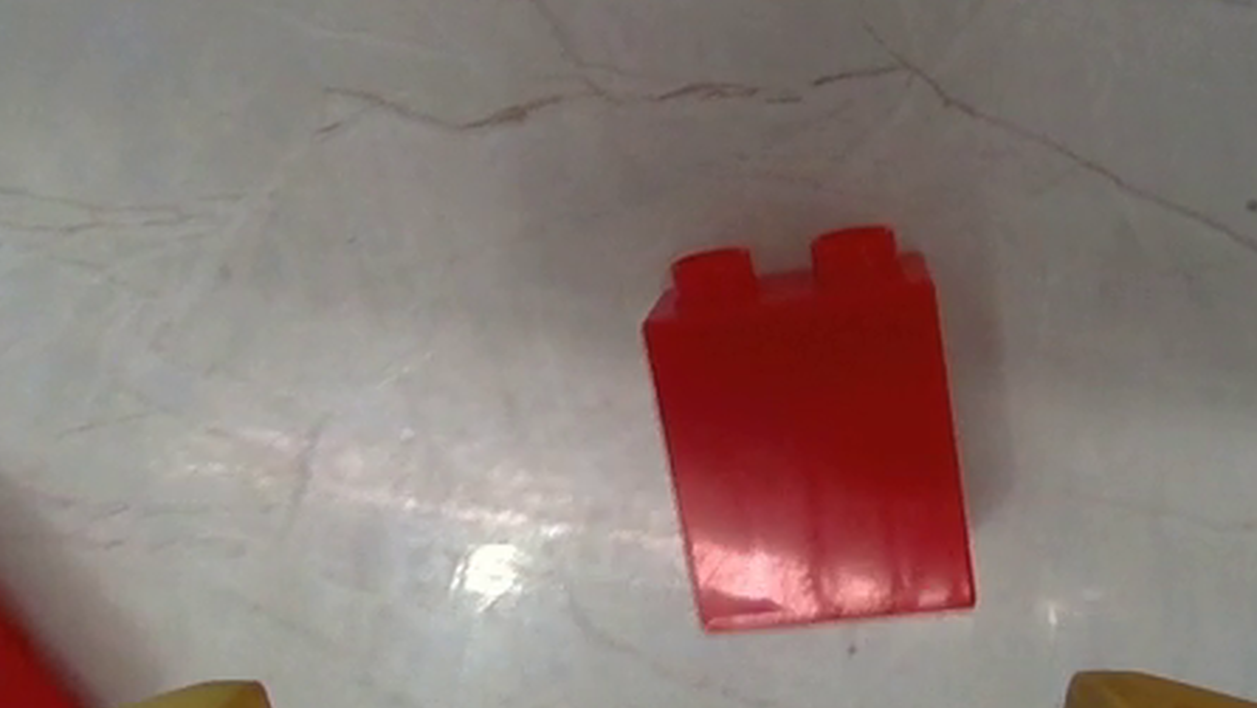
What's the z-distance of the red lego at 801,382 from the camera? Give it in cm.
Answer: About 12 centimeters
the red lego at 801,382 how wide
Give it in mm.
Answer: About 31 millimeters
